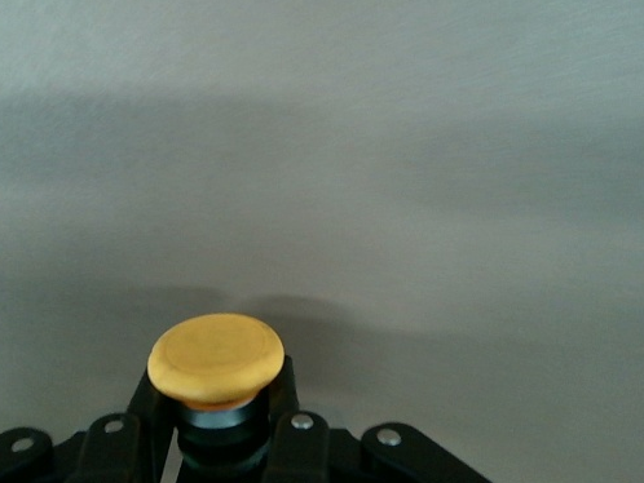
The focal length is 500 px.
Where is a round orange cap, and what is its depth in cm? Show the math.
Location: (215, 358)
Edges: (148, 378), (283, 344)
Span in the image = √((283 - 148)² + (378 - 344)²) = 139 px
Actual span ≈ 3.8 cm
Depth = focal length × actual span / span in the image = 500 × 3.8 / 139 = 13.7 cm
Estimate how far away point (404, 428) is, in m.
0.110
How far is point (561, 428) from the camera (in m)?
0.174
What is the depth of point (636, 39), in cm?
14.6
